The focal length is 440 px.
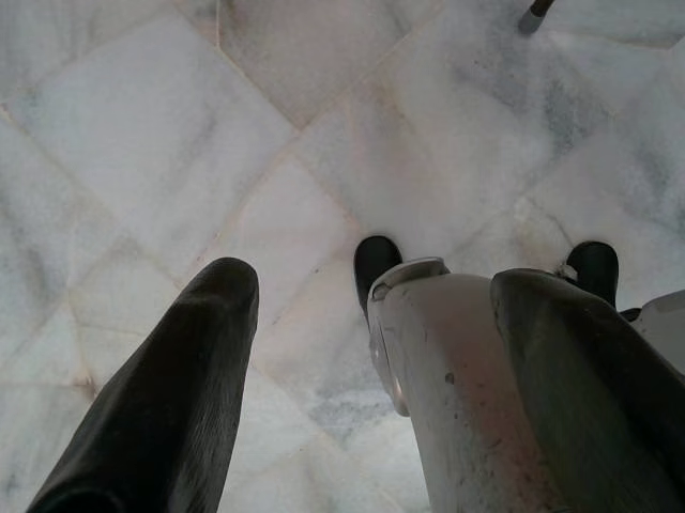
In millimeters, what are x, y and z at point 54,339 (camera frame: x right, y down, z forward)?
(-445, 125, 659)

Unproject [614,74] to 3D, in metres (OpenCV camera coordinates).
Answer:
(0.370, -0.252, 0.584)

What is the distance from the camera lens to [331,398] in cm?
63.5

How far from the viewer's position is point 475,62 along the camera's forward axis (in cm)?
59.1

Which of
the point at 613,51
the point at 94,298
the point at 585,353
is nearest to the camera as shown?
the point at 585,353

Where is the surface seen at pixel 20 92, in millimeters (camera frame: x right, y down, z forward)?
(-476, -244, 631)

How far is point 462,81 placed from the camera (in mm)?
594

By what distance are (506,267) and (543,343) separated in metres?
0.56

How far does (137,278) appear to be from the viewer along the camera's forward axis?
25.14 inches

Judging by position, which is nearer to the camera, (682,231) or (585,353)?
(585,353)

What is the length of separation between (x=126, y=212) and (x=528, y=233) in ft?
1.90

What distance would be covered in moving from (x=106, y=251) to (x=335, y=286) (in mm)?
345

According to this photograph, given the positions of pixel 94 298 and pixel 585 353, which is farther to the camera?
pixel 94 298

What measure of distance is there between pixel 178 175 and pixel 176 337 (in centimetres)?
60.9

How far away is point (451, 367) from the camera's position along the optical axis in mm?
138

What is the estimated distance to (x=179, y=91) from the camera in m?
0.61

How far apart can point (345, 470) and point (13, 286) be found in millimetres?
576

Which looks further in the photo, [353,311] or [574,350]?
[353,311]

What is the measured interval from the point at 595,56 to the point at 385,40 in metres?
0.29

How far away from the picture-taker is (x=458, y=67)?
1.945 ft

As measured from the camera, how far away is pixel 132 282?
0.64 m

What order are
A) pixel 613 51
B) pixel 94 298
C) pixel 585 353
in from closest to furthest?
pixel 585 353
pixel 613 51
pixel 94 298

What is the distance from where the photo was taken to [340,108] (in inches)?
23.73
